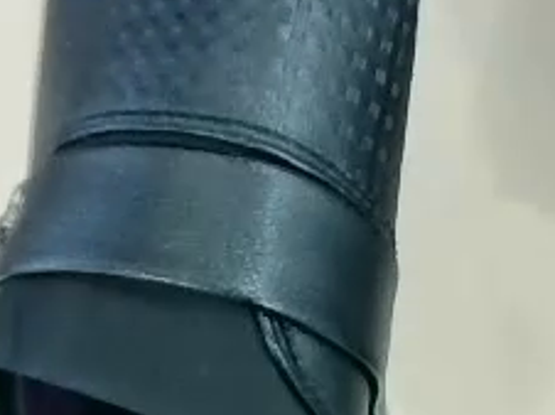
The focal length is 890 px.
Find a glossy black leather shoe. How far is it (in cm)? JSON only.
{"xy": [180, 342], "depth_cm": 11.5}
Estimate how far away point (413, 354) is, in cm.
41.3
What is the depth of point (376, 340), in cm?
13.0
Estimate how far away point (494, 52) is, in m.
0.393
